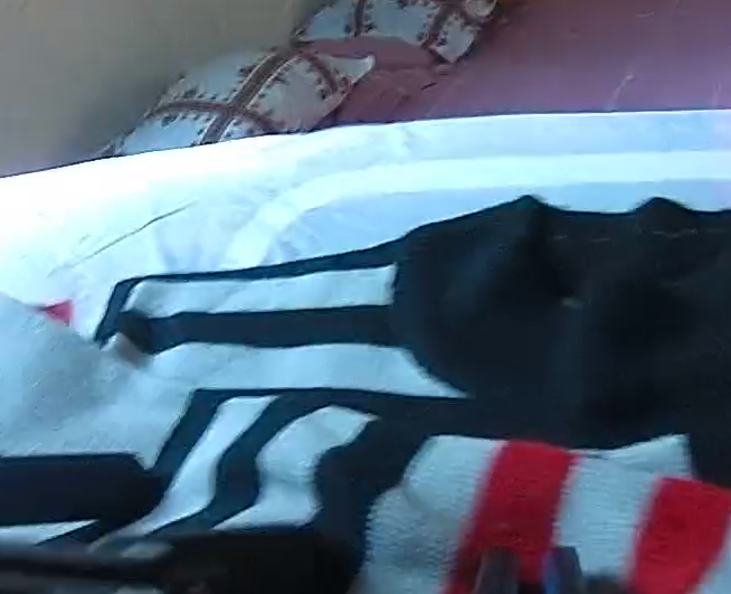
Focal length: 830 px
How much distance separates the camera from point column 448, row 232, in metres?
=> 0.287
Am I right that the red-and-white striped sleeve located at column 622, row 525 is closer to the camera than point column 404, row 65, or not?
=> Yes
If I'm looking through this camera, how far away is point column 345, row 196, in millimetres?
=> 357
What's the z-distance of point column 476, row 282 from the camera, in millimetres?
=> 258
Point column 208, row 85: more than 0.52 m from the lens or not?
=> Yes
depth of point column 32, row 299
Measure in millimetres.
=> 381
